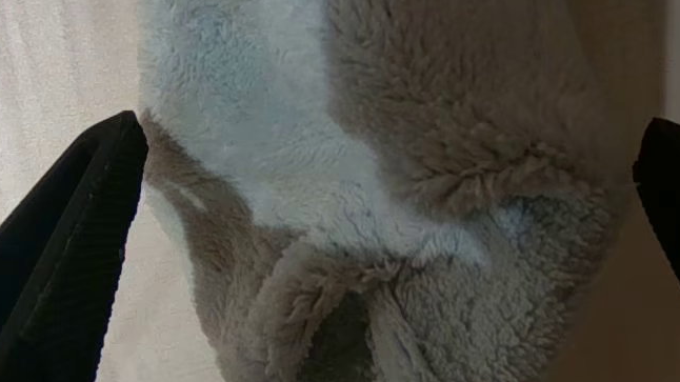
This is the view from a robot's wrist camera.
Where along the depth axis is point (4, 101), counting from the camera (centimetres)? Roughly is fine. 17 centimeters
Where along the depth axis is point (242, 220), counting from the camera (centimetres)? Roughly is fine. 13 centimeters
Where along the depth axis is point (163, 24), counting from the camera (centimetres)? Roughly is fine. 13 centimeters
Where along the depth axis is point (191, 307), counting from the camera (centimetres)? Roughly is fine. 19 centimeters
